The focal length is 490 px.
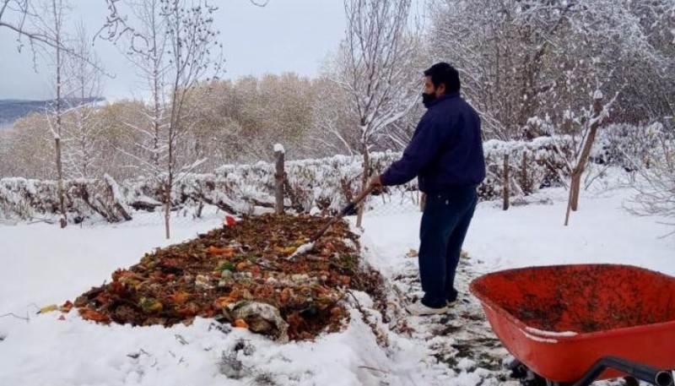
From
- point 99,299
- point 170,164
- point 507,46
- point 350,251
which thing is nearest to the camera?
point 99,299

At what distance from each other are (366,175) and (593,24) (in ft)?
31.0

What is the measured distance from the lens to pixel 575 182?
7785mm

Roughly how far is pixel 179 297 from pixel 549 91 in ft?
39.6

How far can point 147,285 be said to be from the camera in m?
2.94

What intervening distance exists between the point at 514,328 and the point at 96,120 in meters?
20.9

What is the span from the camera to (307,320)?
2656 mm

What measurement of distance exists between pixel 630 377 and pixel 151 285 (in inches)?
99.8

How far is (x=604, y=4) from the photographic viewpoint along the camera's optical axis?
1346 centimetres

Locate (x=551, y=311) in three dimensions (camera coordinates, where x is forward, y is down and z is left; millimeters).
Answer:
(2887, 691, -1251)

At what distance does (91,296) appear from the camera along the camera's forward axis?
9.17 feet

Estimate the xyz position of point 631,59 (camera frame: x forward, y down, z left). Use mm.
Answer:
(13227, -3572, -7879)

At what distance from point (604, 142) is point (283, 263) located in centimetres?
1188

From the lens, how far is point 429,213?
3.68m

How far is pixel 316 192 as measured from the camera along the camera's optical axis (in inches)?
438

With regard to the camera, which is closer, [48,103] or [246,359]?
[246,359]

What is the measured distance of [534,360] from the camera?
205cm

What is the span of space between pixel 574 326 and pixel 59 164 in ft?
37.8

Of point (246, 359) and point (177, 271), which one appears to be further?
point (177, 271)

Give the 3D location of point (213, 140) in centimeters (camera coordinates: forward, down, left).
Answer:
(2881, -305, 726)

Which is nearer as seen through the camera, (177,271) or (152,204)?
(177,271)

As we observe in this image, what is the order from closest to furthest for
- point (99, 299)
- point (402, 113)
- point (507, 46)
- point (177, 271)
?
point (99, 299) < point (177, 271) < point (402, 113) < point (507, 46)

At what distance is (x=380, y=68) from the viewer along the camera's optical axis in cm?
840
